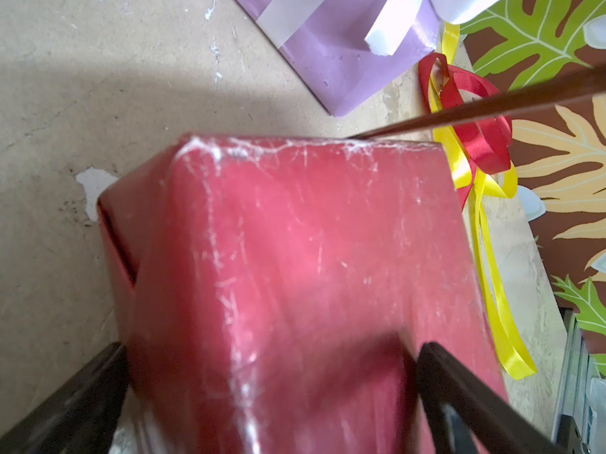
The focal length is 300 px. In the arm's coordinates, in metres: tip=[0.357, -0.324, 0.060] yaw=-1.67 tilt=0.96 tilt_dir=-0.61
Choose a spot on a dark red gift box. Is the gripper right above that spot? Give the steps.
Dark red gift box: pixel (305, 261)
Spot straight below the gripper: (277, 361)
Gap right in the image ≈ -0.013 m (measured parallel to the ground, though from here the point appears right of the landing spot)
Gap up in the image ≈ 0.026 m
Image right, in the arm's axes = (cos(yaw), sin(yaw)) = (cos(-1.67), sin(-1.67)) = (-0.099, -0.995)
Image up, in the arm's axes = (-sin(yaw), cos(yaw)) = (0.995, -0.099)
Move = gap right · image right + gap up · image up = -0.013 · (-0.099, -0.995) + 0.026 · (0.995, -0.099) = (0.027, 0.010) m
New position = tip + move = (0.357, -0.324) + (0.027, 0.010) = (0.384, -0.314) m
Distance to move = √(0.027² + 0.010²) = 0.029 m
Lined up (within 0.02 m)? 0.029 ≥ 0.02, so no
